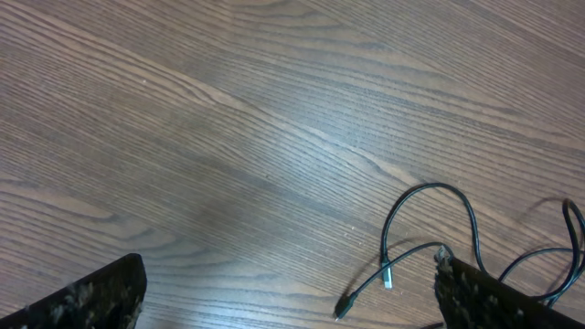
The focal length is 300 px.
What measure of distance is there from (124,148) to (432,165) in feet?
1.116

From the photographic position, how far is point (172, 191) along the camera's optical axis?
1.025 ft

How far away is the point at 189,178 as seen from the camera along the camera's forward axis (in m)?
0.314

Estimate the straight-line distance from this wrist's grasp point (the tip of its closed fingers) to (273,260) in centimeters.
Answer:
24.4

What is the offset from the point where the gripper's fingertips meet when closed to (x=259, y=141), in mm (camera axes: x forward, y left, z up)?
(226, 36, 59)

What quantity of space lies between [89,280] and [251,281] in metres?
0.272

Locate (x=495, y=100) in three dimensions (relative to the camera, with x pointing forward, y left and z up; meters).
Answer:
(0.353, -0.243, 0.078)

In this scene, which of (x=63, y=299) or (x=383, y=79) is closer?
(x=63, y=299)

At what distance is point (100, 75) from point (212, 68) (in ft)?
0.371

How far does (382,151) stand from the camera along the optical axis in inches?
13.31

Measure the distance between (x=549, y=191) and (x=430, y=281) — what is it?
7.40 inches

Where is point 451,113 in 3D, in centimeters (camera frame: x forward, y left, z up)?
(34.7, -18.5, 6.0)

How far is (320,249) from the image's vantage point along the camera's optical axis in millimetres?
333

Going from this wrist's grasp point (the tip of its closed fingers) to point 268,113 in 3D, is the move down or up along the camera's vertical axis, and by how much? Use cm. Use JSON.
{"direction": "up", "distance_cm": 8.9}

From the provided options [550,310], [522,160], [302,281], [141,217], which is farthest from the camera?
[522,160]

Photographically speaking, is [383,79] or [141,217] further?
[383,79]

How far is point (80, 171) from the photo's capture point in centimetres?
30.1

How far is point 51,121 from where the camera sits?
0.297 meters

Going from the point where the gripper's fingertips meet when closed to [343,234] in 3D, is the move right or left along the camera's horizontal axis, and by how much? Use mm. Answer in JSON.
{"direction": "right", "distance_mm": 57}

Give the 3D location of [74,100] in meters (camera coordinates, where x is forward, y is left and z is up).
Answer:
(0.299, 0.222, 0.066)

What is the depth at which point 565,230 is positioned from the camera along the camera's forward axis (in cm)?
36.9

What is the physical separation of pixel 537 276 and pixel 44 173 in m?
0.575

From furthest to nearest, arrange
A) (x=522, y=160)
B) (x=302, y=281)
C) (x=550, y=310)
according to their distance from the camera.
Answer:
(x=522, y=160)
(x=302, y=281)
(x=550, y=310)

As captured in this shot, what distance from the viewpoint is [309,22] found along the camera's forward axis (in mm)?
324

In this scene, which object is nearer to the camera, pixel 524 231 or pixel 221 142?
pixel 221 142

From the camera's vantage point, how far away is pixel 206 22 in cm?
31.1

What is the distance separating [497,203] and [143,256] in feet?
1.352
